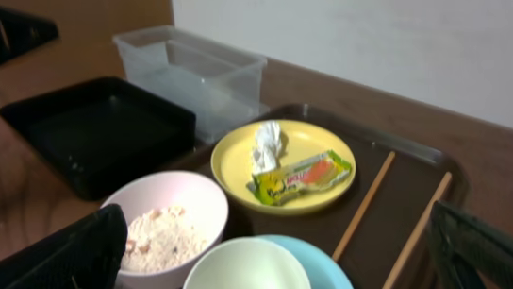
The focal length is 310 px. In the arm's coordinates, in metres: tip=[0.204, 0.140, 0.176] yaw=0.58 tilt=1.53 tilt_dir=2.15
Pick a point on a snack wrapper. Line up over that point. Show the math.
Snack wrapper: pixel (278, 185)
Where the gripper would land: below the picture
Error right in the picture: about 0.008 m
Error up in the picture: about 0.217 m
Picture right, in the arm's axes = (cos(yaw), sin(yaw)) = (cos(0.58), sin(0.58)) = (0.836, 0.548)
Picture up, in the arm's axes = (-sin(yaw), cos(yaw)) = (-0.548, 0.836)
Move = error right * picture right + error up * picture up = 0.008 * (0.836, 0.548) + 0.217 * (-0.548, 0.836) = (-0.112, 0.186) m
Goal = tip + move = (0.204, 0.140) + (-0.112, 0.186) = (0.092, 0.326) m
Length of the move = sqrt((-0.112)^2 + 0.186^2) = 0.217 m
Lined up before moving (within 0.02 m)? 0.217 >= 0.02, so no
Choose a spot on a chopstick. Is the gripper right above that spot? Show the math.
Chopstick: pixel (358, 216)
Where the gripper would land: below the picture
Error right in the picture: about 0.095 m
Error up in the picture: about 0.180 m
Picture right, in the arm's axes = (cos(yaw), sin(yaw)) = (cos(0.58), sin(0.58)) = (0.836, 0.548)
Picture up, in the arm's axes = (-sin(yaw), cos(yaw)) = (-0.548, 0.836)
Move = error right * picture right + error up * picture up = 0.095 * (0.836, 0.548) + 0.180 * (-0.548, 0.836) = (-0.019, 0.203) m
Goal = tip + move = (0.204, 0.140) + (-0.019, 0.203) = (0.185, 0.343) m
Length of the move = sqrt((-0.019)^2 + 0.203^2) = 0.204 m
Lined up (within 0.02 m)? 0.204 >= 0.02, so no
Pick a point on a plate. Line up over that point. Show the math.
Plate: pixel (309, 141)
Where the gripper would land: below the picture
Error right in the picture: about 0.056 m
Error up in the picture: about 0.321 m
Picture right, in the arm's axes = (cos(yaw), sin(yaw)) = (cos(0.58), sin(0.58)) = (0.836, 0.548)
Picture up, in the arm's axes = (-sin(yaw), cos(yaw)) = (-0.548, 0.836)
Move = error right * picture right + error up * picture up = 0.056 * (0.836, 0.548) + 0.321 * (-0.548, 0.836) = (-0.129, 0.299) m
Goal = tip + move = (0.204, 0.140) + (-0.129, 0.299) = (0.075, 0.439) m
Length of the move = sqrt((-0.129)^2 + 0.299^2) = 0.326 m
Lined up before moving (within 0.02 m)? 0.326 >= 0.02, so no
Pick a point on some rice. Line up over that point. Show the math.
Rice: pixel (165, 240)
Where the gripper would land: below the picture
Error right in the picture: about -0.100 m
Error up in the picture: about 0.134 m
Picture right, in the arm's axes = (cos(yaw), sin(yaw)) = (cos(0.58), sin(0.58)) = (0.836, 0.548)
Picture up, in the arm's axes = (-sin(yaw), cos(yaw)) = (-0.548, 0.836)
Move = error right * picture right + error up * picture up = -0.100 * (0.836, 0.548) + 0.134 * (-0.548, 0.836) = (-0.157, 0.057) m
Goal = tip + move = (0.204, 0.140) + (-0.157, 0.057) = (0.047, 0.197) m
Length of the move = sqrt((-0.157)^2 + 0.057^2) = 0.167 m
Lined up before moving (within 0.02 m)? 0.167 >= 0.02, so no
